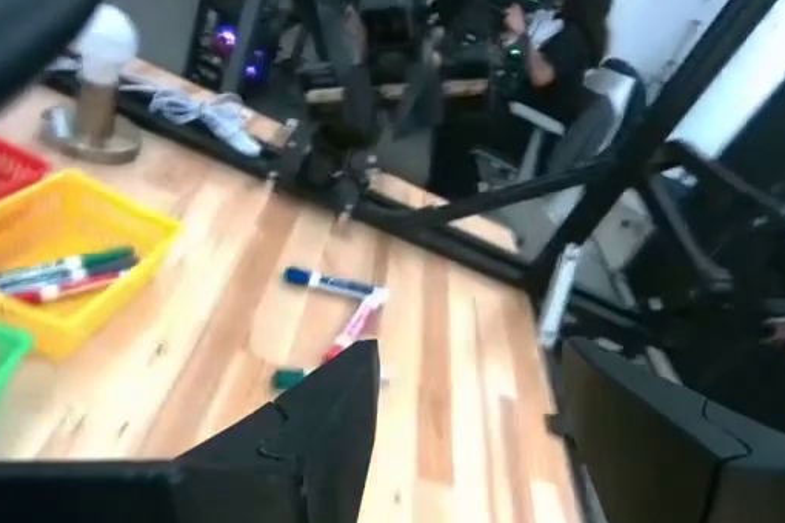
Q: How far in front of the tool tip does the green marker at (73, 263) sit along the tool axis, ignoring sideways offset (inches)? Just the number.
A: 12
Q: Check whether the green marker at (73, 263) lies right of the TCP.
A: Nope
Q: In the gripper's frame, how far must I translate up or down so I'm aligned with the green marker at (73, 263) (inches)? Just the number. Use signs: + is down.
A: 3
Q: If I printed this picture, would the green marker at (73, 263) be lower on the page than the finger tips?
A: Nope
